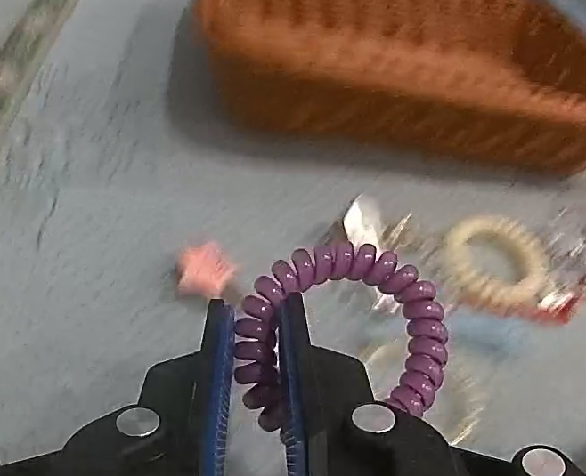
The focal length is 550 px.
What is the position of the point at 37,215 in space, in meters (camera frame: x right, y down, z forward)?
(-0.111, -0.008, 0.221)

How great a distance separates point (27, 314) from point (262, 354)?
0.378 ft

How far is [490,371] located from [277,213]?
0.389 feet

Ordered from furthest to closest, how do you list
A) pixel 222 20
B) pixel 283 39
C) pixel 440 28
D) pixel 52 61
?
pixel 440 28 → pixel 283 39 → pixel 52 61 → pixel 222 20

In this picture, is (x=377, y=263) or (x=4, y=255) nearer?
(x=377, y=263)

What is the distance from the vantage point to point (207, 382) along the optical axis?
88 mm

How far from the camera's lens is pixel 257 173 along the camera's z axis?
0.27 m

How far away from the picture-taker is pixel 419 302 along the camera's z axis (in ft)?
0.43

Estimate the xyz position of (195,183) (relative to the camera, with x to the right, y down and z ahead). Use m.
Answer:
(-0.046, -0.025, 0.255)

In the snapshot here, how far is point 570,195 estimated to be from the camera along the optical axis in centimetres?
32.0

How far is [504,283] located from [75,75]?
268 mm

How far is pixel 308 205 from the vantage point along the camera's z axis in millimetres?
261

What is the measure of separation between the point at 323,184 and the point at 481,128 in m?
0.09

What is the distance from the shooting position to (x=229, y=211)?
0.810ft

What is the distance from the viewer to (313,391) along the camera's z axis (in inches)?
3.46

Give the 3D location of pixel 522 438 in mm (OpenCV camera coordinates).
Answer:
(90, 80, 193)

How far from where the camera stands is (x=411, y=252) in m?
0.25

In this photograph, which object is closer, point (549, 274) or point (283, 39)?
point (549, 274)

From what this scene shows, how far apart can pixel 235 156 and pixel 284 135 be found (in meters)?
0.03

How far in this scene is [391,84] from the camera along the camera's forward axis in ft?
0.78

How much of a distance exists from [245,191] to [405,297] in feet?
0.46

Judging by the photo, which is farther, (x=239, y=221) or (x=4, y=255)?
(x=239, y=221)

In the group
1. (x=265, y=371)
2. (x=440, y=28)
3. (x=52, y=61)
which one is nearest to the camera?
(x=265, y=371)
